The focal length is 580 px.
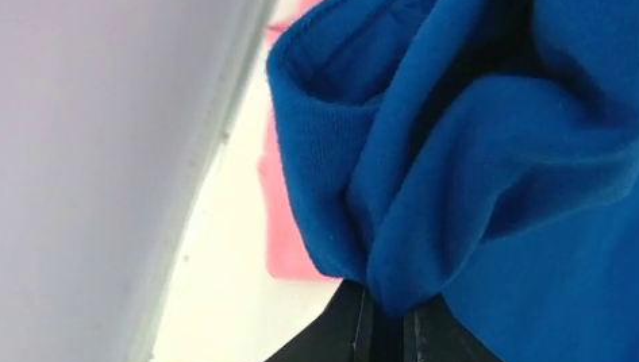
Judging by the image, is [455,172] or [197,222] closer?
[455,172]

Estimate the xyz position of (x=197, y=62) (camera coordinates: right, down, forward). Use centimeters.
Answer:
(-9.9, -9.8, 50.9)

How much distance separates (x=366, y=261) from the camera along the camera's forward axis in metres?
0.122

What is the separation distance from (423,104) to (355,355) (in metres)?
0.055

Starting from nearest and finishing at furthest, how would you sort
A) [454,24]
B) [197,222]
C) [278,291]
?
[454,24]
[278,291]
[197,222]

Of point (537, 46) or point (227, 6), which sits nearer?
point (537, 46)

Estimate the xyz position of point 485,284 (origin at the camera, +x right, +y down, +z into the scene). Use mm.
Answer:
(44, 27, 148)

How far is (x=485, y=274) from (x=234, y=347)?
32.0 centimetres

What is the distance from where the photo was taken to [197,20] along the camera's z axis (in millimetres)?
496

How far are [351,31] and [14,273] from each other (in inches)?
16.38

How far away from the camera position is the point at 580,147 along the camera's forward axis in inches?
4.88

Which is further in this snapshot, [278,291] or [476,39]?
[278,291]

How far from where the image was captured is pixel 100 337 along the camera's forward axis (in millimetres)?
536

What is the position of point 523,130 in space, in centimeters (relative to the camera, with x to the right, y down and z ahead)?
(4.4, -1.1, 12.0)

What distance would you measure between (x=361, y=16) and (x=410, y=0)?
0.013 m

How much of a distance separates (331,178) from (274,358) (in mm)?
43

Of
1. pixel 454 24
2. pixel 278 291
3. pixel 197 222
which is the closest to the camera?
pixel 454 24

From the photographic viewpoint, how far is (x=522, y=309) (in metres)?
0.157

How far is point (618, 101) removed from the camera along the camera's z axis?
124 millimetres

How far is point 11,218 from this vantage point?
1.445 ft

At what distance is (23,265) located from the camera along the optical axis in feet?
1.509

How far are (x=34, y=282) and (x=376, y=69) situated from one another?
0.425m

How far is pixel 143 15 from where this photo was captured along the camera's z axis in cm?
45.9
